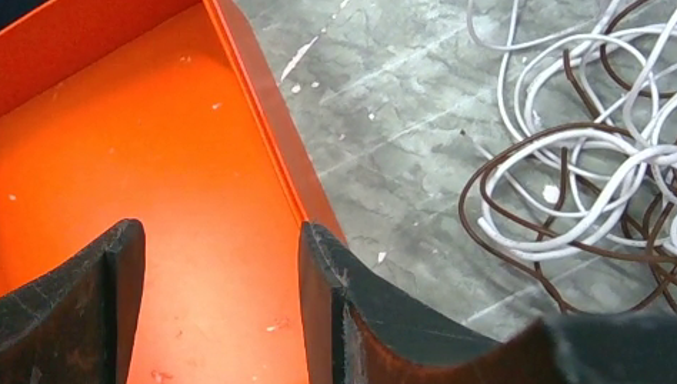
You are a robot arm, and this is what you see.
Input: Estimate depth: the surface at (x=259, y=376). Use a full sentence.
Output: The camera sees the surface at (x=259, y=376) at a depth of 10.2 inches.
Input: How far are the orange tray at (x=100, y=149) and the surface at (x=503, y=34) from each other? Use a full sentence.
Output: The distance from the orange tray at (x=100, y=149) to the surface at (x=503, y=34) is 7.4 inches.
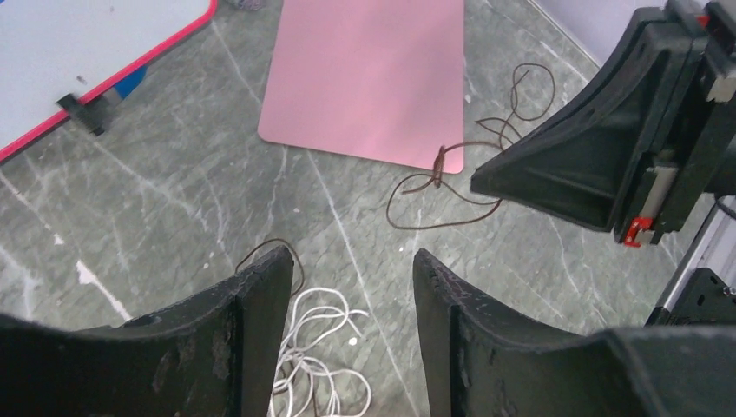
Input: Estimate depth: the surface at (x=434, y=373). Use a full sentence.
Output: The camera sees the surface at (x=434, y=373) at a depth of 4.0 inches.
Input: How far are the surface at (x=434, y=373) and the surface at (x=272, y=270) from each other? Use a full sentence.
Output: The distance from the surface at (x=434, y=373) to the surface at (x=272, y=270) is 2.2 inches.
